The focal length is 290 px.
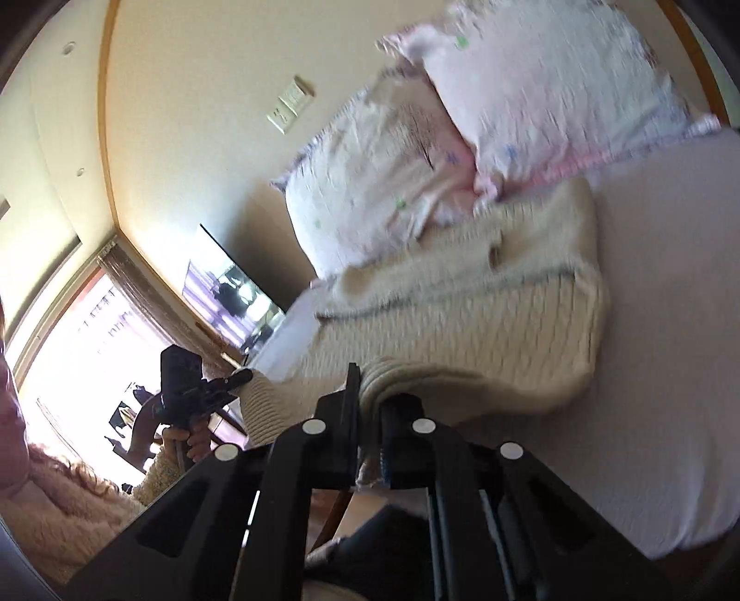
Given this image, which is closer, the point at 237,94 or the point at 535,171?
the point at 535,171

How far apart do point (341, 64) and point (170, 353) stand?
27.87 inches

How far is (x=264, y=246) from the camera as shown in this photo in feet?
3.931

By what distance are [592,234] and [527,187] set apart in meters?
0.229

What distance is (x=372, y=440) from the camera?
96mm

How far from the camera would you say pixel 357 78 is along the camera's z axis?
1.719ft

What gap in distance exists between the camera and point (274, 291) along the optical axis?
142.7 cm

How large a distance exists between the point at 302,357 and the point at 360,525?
1.256ft

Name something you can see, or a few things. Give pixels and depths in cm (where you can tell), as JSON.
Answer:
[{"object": "TV", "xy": [227, 296]}, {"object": "sweater", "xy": [463, 324], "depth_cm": 28.5}]

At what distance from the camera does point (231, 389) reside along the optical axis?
353mm

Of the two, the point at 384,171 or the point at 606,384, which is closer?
the point at 606,384

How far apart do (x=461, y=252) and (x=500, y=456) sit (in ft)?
1.202

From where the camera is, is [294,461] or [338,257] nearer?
[294,461]

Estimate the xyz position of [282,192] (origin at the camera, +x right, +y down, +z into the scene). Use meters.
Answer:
(-0.299, -0.376, 0.895)

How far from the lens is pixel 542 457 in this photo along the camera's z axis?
13.6 centimetres

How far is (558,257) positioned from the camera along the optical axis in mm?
240

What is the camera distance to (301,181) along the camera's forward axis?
700 millimetres

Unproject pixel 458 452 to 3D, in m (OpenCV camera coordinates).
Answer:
(0.024, 0.041, 0.066)
